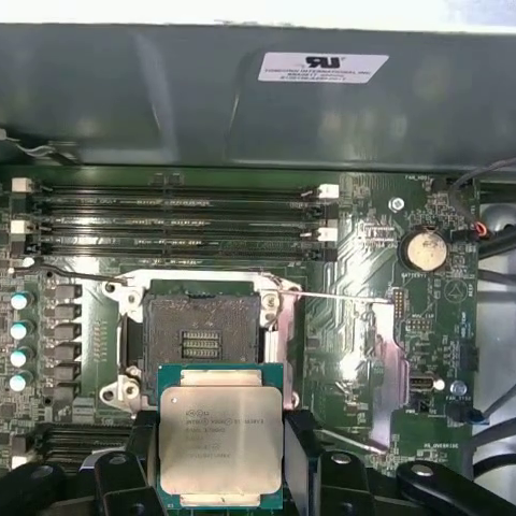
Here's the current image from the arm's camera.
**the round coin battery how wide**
2.3 centimetres

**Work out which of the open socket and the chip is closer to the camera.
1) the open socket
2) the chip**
2) the chip

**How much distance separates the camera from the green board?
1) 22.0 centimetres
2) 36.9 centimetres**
1) 22.0 centimetres

